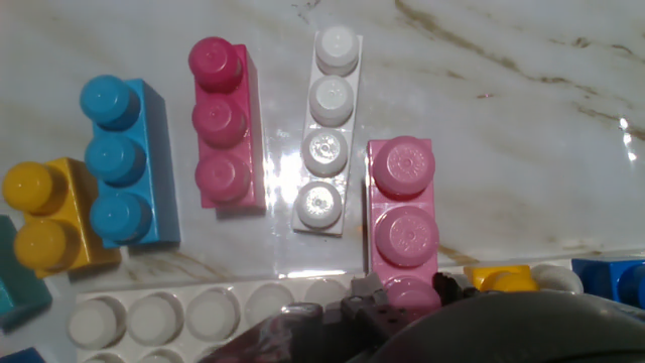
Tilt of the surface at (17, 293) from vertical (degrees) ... 0
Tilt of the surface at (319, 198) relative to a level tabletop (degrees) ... 4
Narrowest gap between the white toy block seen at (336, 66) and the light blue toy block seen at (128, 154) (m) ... 0.07
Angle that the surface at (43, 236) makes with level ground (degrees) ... 16
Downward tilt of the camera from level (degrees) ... 82
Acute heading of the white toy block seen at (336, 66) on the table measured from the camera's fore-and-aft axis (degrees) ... 9
